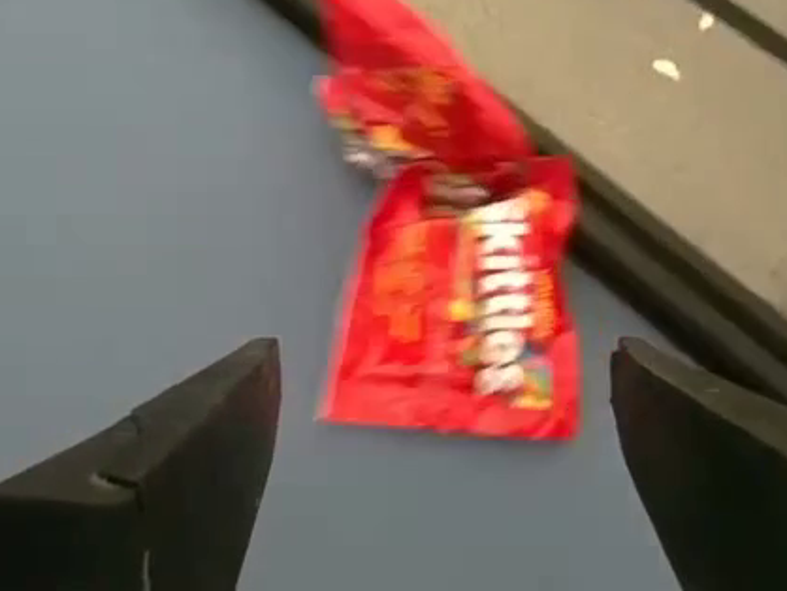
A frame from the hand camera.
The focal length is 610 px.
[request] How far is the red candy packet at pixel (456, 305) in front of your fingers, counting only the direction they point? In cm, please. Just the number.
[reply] 5.7
